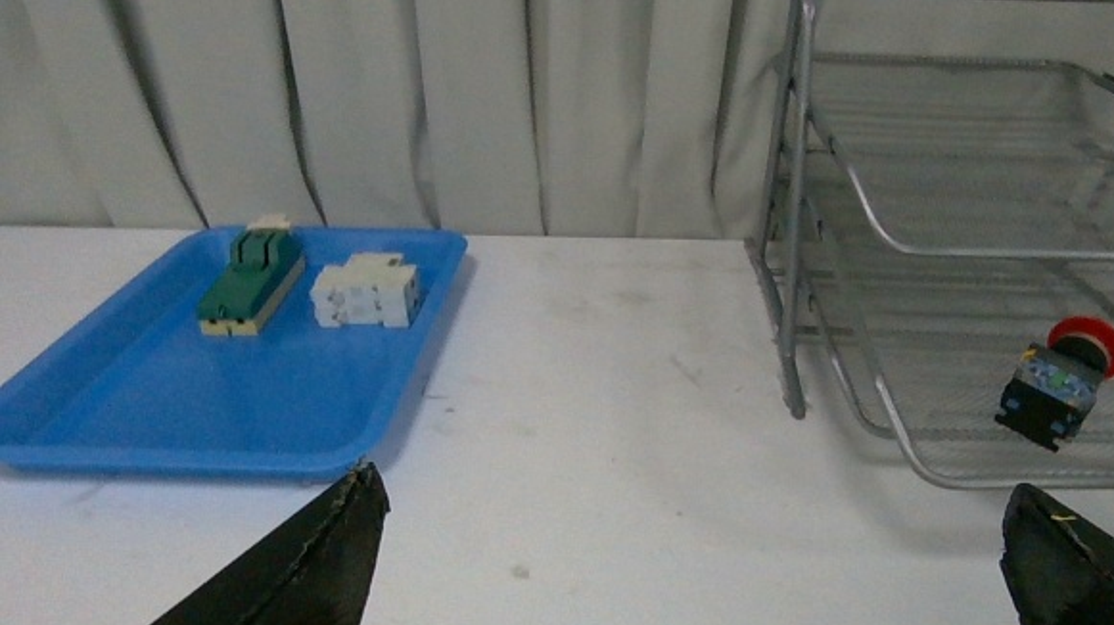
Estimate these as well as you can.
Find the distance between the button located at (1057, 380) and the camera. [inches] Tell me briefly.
14.7 inches.

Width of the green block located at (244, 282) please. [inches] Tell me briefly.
roughly 2.2 inches

